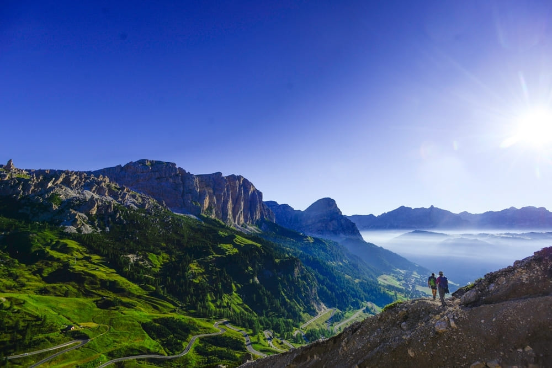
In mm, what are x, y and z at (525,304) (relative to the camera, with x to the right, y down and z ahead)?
(16933, 8213, 17906)

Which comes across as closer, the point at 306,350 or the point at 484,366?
the point at 484,366

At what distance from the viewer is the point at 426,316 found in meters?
23.0

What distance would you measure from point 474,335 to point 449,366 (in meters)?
2.79

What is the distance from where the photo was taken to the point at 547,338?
15.4 metres

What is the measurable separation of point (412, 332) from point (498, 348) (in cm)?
571

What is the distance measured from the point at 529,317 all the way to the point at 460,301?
618 centimetres

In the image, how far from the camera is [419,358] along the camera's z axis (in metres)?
19.1

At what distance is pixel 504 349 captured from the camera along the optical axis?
1631cm

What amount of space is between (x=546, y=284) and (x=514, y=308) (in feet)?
13.3

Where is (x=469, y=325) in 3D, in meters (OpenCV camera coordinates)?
(13.82, 10.10, 18.83)

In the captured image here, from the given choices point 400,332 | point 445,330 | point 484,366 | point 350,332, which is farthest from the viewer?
point 350,332

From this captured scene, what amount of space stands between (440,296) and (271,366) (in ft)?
77.4

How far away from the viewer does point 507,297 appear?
20.3 meters

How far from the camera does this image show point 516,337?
16.4m

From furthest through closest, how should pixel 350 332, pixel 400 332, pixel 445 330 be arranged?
pixel 350 332 > pixel 400 332 > pixel 445 330

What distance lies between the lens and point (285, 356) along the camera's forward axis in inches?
1366

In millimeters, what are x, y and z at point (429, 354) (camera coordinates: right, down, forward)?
(10992, 12195, 18844)

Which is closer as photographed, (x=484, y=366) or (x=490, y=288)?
(x=484, y=366)

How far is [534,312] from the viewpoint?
17.1 metres

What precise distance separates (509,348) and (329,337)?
1884cm

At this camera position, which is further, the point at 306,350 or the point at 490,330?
the point at 306,350

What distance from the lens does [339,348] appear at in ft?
89.2
